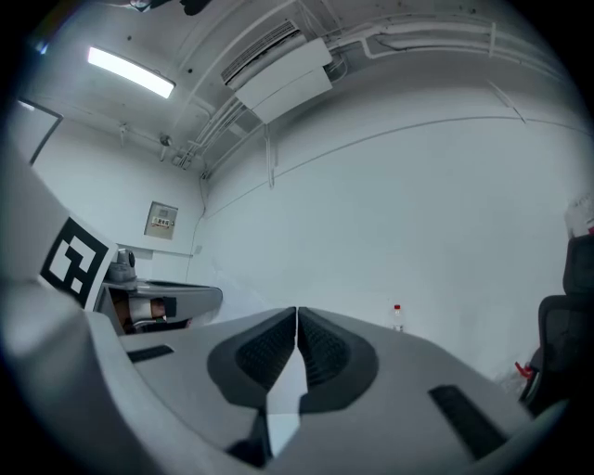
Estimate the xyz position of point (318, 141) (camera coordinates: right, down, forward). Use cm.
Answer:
(18.2, -91.7, 117.8)

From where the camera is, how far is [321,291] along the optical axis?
2.876 ft

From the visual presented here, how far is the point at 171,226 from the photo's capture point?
1774mm

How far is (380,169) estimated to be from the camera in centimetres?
81.5

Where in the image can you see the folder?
(285, 391)

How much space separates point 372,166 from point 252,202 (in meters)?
1.195

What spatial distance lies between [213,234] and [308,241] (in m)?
1.537

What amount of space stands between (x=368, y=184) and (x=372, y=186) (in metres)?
0.039

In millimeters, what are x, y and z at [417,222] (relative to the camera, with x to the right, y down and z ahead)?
(663, -86, 653)

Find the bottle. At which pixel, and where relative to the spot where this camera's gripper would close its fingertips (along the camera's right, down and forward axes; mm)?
(397, 318), offset (515, 369, 473)

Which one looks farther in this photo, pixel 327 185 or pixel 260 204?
pixel 260 204

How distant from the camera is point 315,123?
4.165 ft

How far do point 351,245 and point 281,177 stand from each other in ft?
3.044

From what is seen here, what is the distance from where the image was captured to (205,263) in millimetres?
1818

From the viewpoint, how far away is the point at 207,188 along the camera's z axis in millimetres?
2369

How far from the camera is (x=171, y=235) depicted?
1.757 m

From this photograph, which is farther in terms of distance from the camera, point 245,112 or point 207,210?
point 207,210

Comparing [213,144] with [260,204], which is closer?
[260,204]

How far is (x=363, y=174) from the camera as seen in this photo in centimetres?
87.7
